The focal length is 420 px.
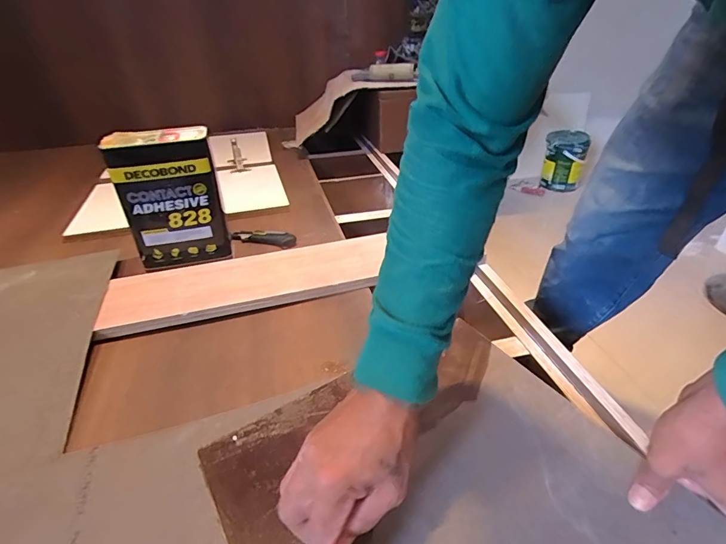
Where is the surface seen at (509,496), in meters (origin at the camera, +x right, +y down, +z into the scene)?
(0.145, 0.222, 0.410)

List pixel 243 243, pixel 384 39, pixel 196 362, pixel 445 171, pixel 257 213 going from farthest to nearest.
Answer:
1. pixel 384 39
2. pixel 257 213
3. pixel 243 243
4. pixel 196 362
5. pixel 445 171

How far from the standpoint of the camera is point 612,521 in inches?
15.57

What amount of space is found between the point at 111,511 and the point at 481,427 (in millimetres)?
404

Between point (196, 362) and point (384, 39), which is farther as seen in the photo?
point (384, 39)

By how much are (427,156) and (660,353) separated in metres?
1.48

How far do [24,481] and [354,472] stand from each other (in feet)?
1.34

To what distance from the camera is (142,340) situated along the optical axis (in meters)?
0.66

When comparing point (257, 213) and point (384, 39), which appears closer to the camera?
point (257, 213)

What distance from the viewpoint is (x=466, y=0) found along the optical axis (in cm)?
27.4

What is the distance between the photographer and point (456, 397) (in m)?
0.51

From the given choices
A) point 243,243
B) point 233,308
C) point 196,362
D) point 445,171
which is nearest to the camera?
point 445,171

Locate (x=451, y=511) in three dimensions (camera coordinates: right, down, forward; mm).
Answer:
(85, 233, 403)

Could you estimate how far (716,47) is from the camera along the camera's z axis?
1.333 feet

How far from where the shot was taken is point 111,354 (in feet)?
2.07

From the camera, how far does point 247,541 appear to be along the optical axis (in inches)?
15.57

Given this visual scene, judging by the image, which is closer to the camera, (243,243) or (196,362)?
(196,362)

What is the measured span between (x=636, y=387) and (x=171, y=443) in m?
1.48

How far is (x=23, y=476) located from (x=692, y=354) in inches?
67.59

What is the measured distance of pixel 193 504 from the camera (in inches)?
17.04

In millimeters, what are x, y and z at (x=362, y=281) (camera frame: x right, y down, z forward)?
(-1, 18, 745)

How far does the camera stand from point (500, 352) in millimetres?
598

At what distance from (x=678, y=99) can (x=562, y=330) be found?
44.9cm
